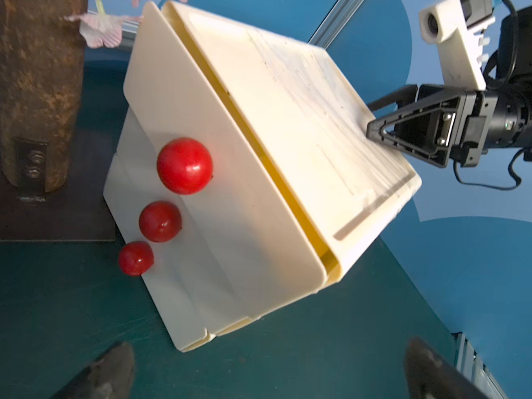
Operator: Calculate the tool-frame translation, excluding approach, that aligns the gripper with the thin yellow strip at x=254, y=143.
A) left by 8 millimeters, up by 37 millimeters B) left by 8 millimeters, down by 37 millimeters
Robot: A
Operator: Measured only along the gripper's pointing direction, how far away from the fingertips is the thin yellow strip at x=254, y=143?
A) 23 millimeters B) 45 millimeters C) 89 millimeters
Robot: C
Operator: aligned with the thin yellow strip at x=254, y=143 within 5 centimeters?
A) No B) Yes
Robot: B
